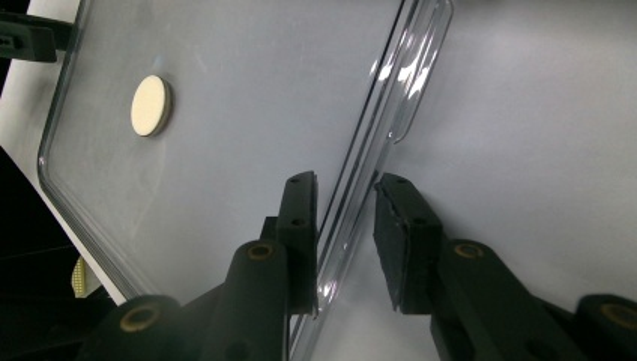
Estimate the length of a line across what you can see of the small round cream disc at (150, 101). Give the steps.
Actual size ~ 3.5 cm
Edge pixels: (150, 75), (150, 134)
Apparent size = 134 - 75 = 59 px
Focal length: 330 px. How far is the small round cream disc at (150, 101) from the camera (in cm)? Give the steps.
Depth = focal length * actual size / apparent size = 330 * 3.5 / 59 = 19.6 cm
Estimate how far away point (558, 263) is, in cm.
8.2
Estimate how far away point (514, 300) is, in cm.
5.5
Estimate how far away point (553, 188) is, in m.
0.084
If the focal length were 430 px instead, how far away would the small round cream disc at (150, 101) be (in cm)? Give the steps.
Depth = focal length * actual size / apparent size = 430 * 3.5 / 59 = 25.5 cm
